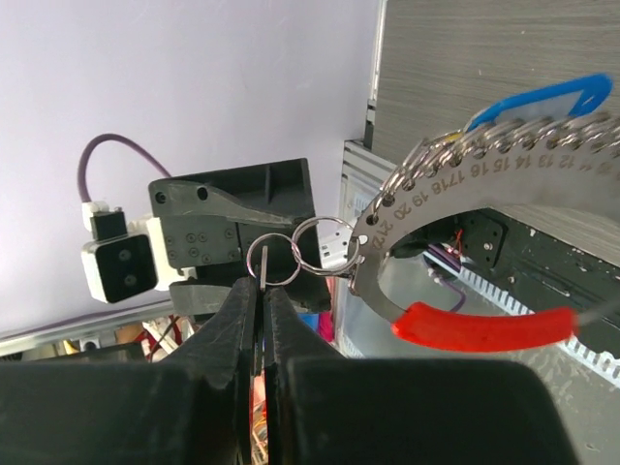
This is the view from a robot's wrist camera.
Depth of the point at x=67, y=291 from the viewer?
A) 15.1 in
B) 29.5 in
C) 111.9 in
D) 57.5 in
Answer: B)
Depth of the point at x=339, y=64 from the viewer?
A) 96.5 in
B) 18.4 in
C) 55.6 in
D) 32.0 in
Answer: D)
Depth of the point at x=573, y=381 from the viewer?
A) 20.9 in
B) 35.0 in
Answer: A)
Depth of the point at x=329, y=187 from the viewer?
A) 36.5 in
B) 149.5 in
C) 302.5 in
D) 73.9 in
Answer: A)
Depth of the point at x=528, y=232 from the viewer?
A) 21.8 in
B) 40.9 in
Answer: A)
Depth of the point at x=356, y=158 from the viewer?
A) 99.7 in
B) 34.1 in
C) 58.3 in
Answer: B)
